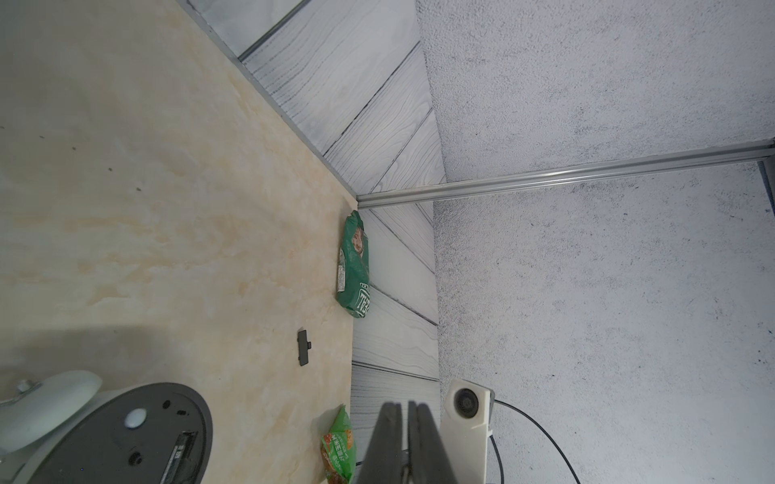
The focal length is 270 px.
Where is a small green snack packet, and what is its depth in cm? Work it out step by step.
Location: (353, 251)
Edges: (353, 211), (353, 315)
Apparent size = 315 − 211 = 104 px
Physical size ≈ 23.4 cm
Depth = focal length × physical size ÷ apparent size = 270 × 23.4 ÷ 104 = 60.8 cm
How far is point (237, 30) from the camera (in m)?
0.348
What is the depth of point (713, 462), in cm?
55.2
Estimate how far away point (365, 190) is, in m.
0.762
